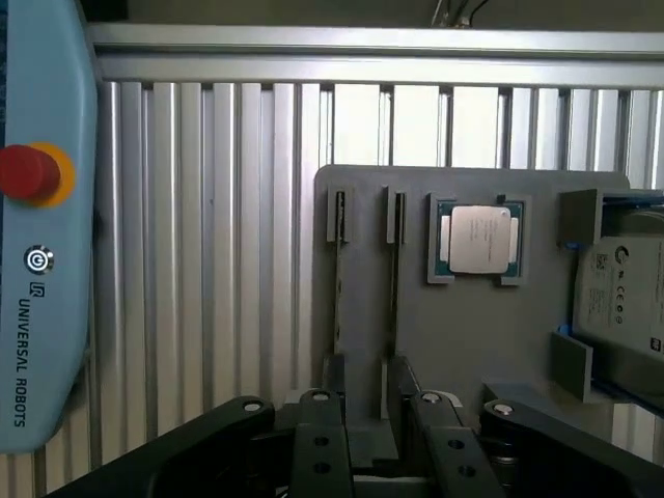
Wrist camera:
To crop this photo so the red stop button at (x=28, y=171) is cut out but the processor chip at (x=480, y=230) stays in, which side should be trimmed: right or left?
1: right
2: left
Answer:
2
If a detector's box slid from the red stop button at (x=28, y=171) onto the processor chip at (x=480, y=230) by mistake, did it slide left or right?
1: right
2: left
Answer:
1
